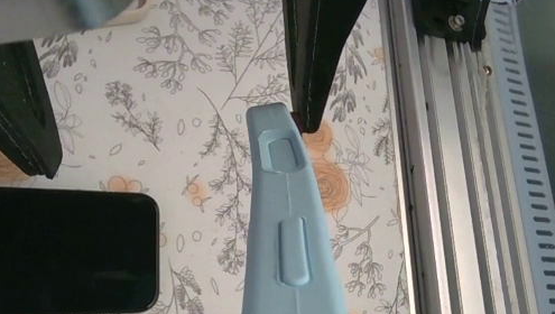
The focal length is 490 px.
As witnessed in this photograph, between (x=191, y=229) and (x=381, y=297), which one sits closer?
(x=191, y=229)

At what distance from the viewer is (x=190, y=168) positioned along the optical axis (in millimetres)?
318

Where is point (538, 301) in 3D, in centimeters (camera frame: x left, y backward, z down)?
(-20.2, -36.5, 11.1)

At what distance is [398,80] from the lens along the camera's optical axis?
410mm

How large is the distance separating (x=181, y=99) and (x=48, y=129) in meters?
0.190

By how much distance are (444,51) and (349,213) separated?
18.9 cm

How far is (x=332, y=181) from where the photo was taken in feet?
1.146

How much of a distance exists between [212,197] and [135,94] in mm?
86

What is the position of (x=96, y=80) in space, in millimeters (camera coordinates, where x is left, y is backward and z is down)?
(118, -320, -49)

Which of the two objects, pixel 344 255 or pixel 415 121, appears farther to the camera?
pixel 415 121

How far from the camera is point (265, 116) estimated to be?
125 millimetres

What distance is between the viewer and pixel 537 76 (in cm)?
46.6

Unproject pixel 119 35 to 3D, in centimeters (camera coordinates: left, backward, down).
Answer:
(10.8, -33.9, -8.2)

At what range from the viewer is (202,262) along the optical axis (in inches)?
11.67

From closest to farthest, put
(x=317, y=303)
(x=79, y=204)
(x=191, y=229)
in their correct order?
(x=317, y=303) → (x=79, y=204) → (x=191, y=229)

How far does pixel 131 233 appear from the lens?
0.283 metres

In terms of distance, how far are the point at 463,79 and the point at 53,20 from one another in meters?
0.429

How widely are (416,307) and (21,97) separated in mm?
287

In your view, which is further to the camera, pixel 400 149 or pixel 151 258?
pixel 400 149

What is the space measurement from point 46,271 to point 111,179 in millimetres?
66

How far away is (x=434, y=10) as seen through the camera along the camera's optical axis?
1.441 ft

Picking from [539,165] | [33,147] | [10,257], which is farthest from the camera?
[539,165]

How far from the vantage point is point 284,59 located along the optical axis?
376mm
